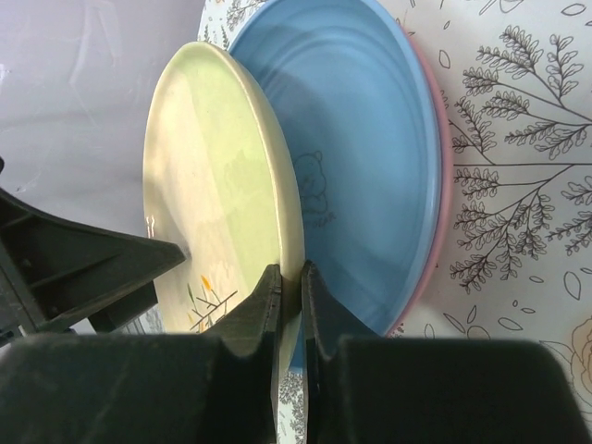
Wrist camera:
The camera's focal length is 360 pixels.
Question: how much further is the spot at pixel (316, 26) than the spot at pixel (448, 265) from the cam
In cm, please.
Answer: ~2.5 centimetres.

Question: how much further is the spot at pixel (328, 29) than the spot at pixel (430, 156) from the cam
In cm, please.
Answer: ~5.9 centimetres.

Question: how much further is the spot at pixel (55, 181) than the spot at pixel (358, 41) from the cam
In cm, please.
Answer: ~20.9 centimetres.

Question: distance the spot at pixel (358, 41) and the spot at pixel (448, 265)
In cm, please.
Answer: ~11.2 centimetres.

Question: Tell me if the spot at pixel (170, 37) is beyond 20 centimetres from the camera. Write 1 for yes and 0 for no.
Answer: 1

